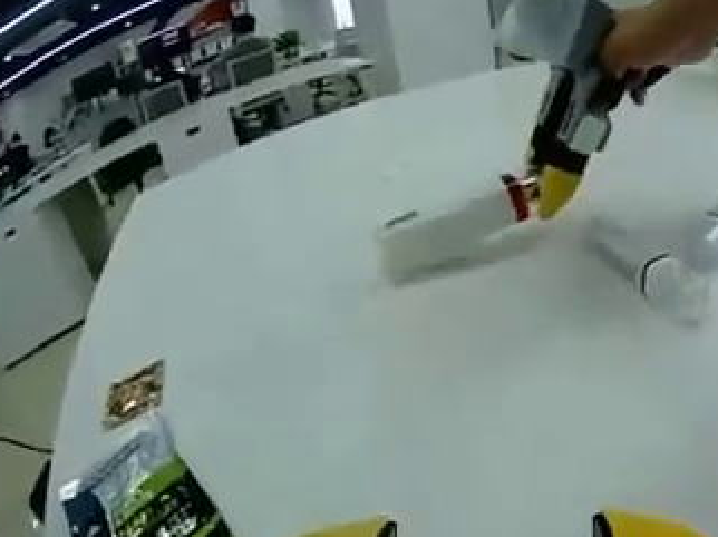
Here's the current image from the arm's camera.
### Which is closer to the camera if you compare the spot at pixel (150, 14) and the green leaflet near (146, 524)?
Pretty sure it's the green leaflet near (146, 524).

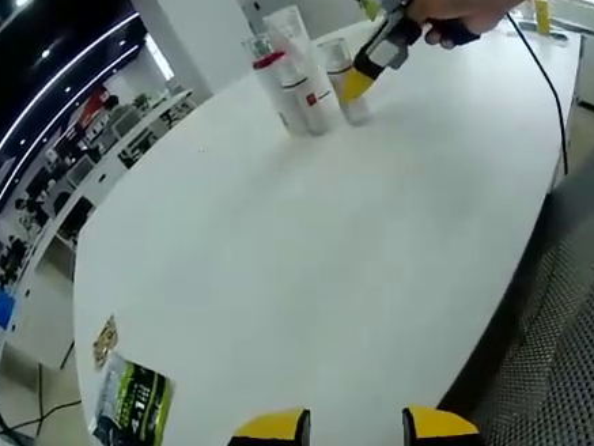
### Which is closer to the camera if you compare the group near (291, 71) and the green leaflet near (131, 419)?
Pretty sure it's the green leaflet.

